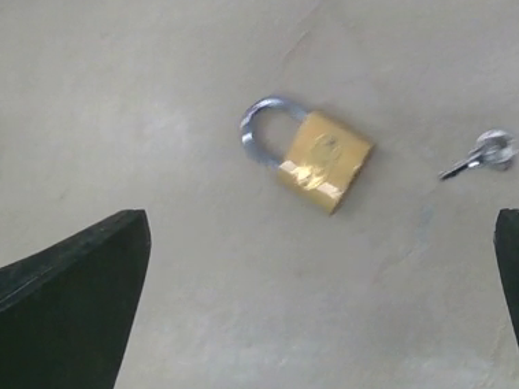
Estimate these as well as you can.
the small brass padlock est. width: 33 mm
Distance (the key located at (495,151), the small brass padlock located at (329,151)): 70 mm
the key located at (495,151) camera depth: 251 mm
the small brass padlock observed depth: 257 mm
